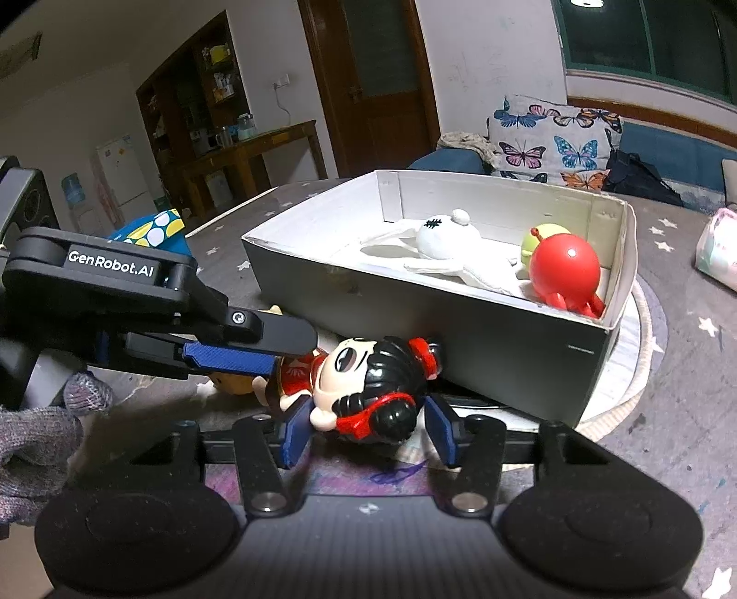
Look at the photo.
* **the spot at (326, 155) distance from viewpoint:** 2.38 metres
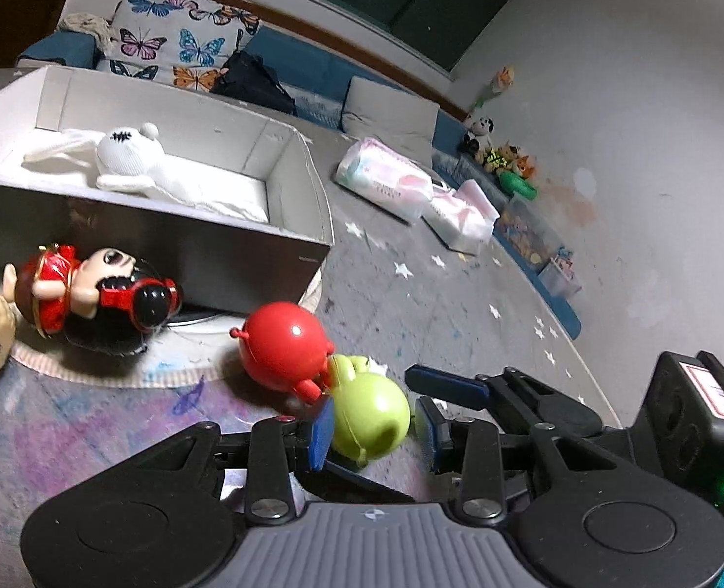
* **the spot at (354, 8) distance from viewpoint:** 2.05 metres
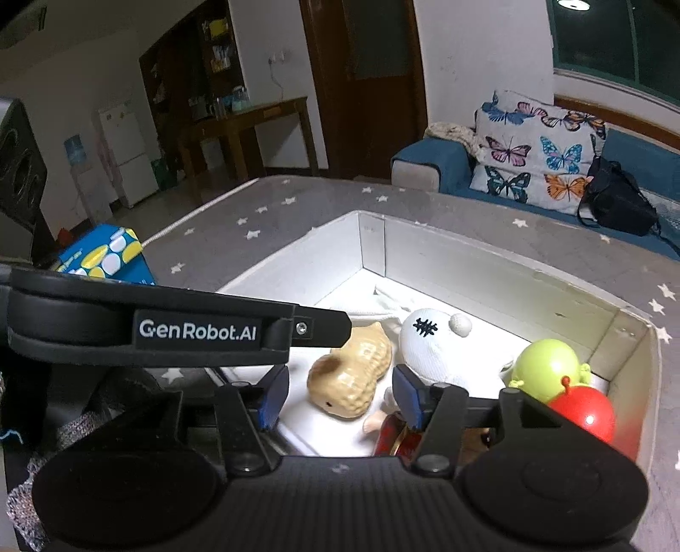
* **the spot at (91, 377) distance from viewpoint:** 0.09 metres
